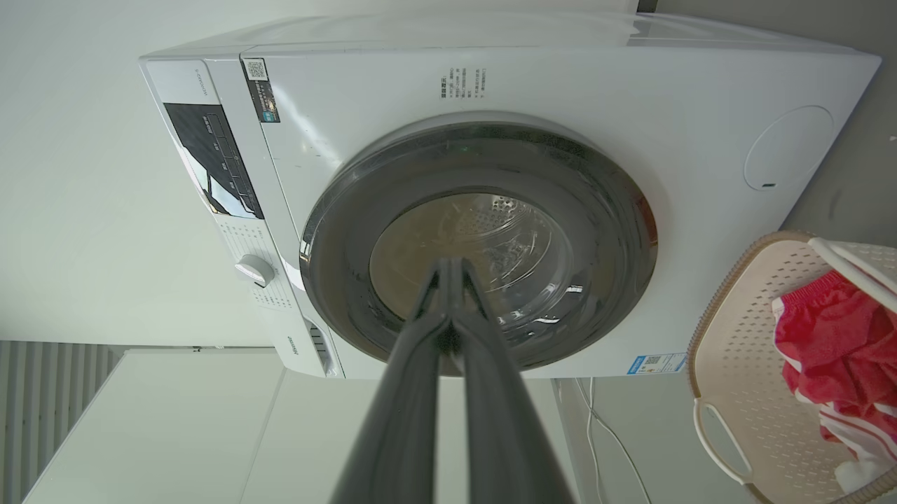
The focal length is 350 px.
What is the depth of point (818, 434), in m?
0.429
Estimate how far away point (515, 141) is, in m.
0.350
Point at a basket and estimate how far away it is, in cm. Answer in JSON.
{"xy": [739, 387], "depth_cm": 49.9}
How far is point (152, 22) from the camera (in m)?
0.868
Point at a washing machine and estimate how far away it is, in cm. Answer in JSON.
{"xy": [577, 148], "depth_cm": 35.5}
